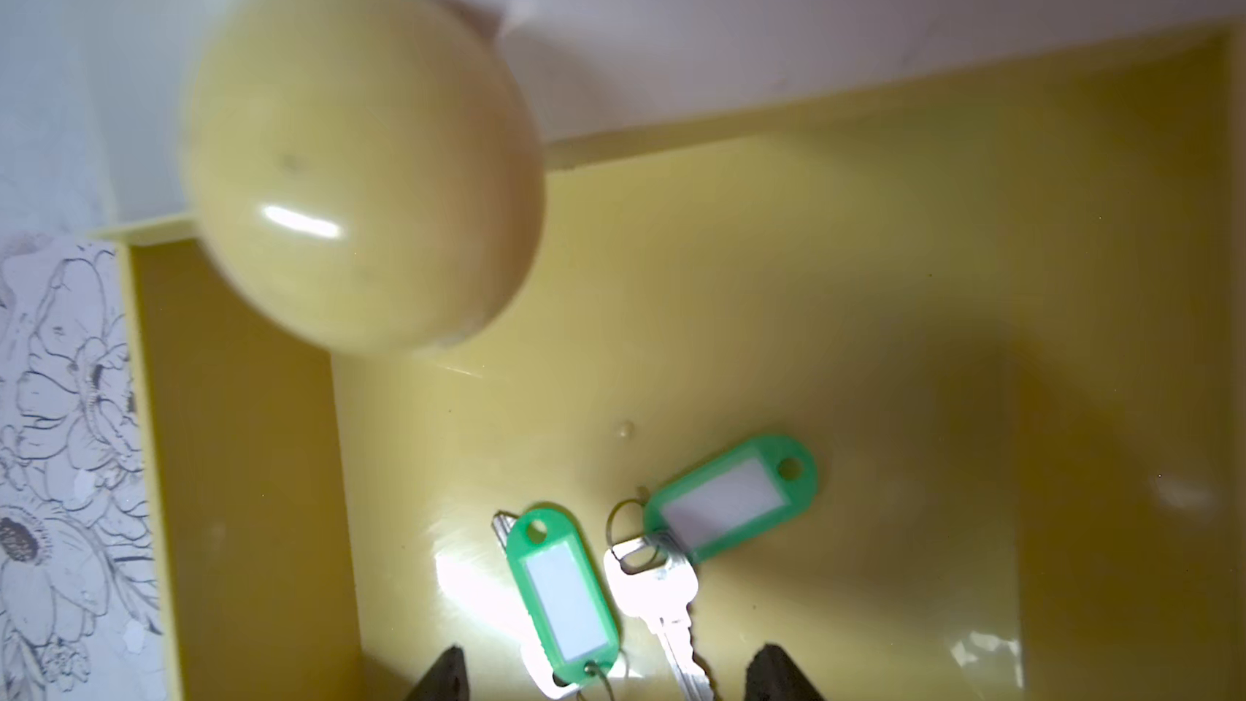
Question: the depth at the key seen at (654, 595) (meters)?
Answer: About 0.137 m

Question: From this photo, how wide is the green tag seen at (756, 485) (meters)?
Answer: About 0.022 m

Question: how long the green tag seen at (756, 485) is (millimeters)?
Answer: About 42 mm

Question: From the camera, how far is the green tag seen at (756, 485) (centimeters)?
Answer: About 13.0 cm

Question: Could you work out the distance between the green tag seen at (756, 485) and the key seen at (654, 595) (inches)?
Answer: About 1.6 in

